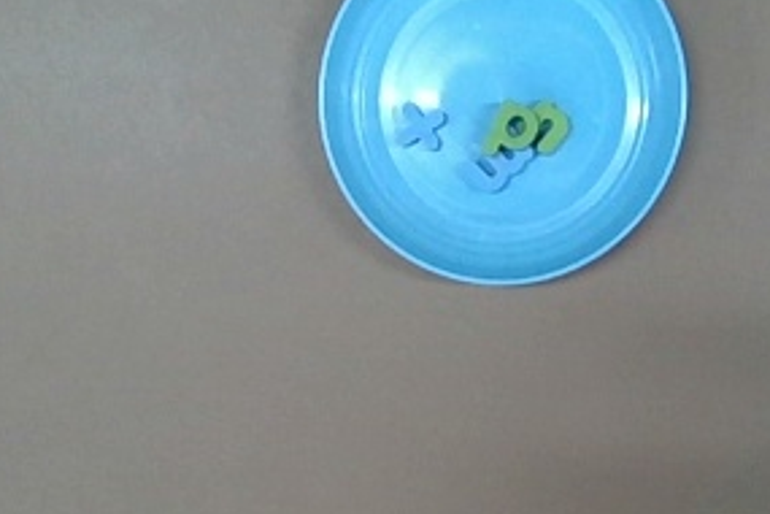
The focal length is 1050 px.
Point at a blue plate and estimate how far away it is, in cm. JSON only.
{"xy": [501, 12], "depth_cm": 57.7}
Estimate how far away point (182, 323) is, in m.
0.615
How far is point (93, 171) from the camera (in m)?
0.600
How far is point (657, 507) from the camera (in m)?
0.629
